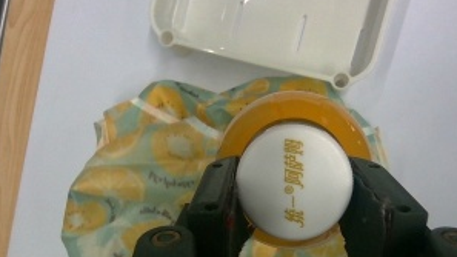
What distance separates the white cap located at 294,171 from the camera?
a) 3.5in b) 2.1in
a
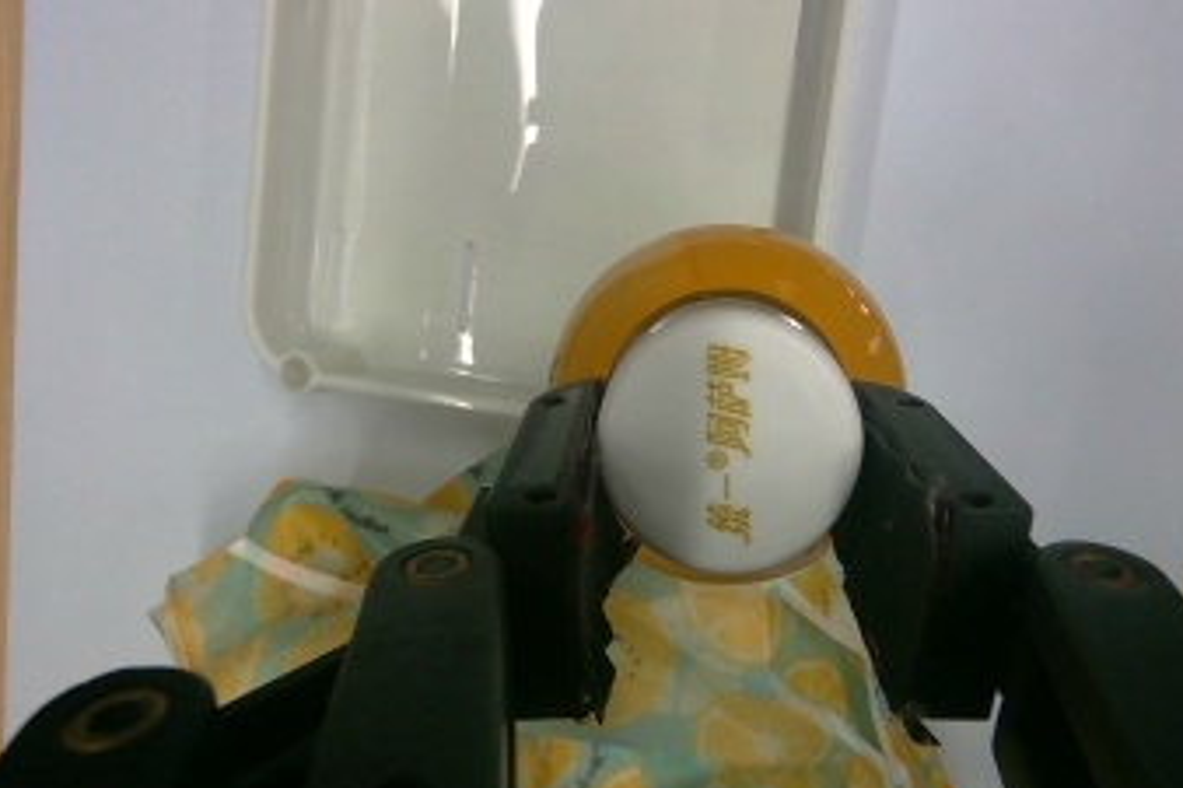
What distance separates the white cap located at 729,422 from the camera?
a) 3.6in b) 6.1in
a
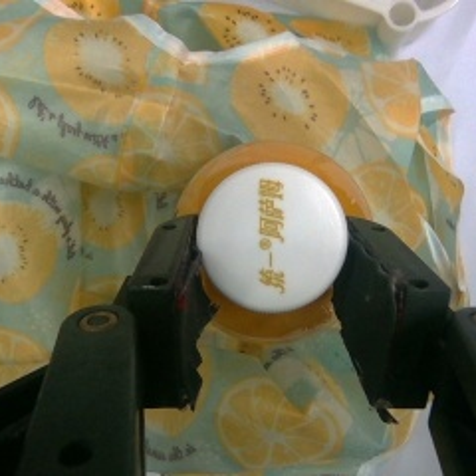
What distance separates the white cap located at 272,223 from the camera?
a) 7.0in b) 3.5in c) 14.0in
b
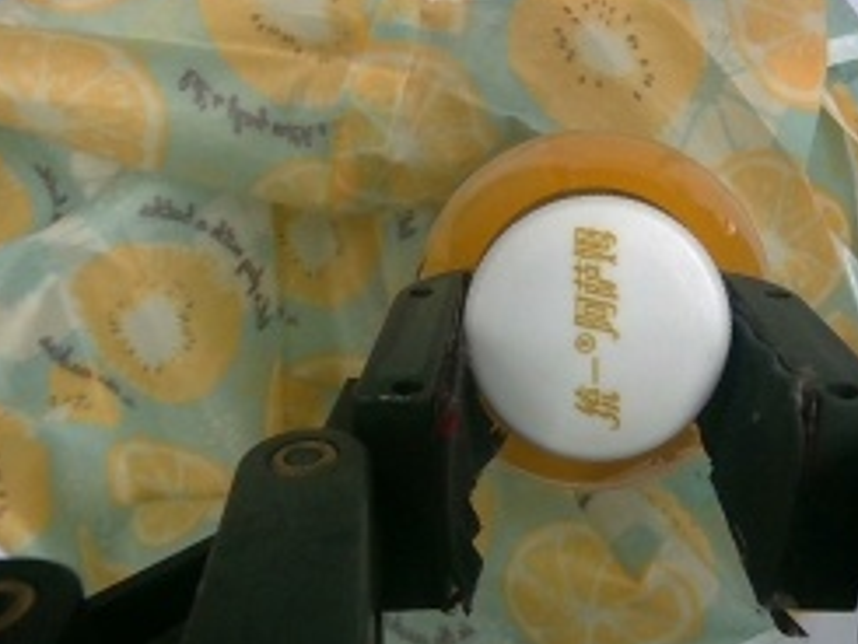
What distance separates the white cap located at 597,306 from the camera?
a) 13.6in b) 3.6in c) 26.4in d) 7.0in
b
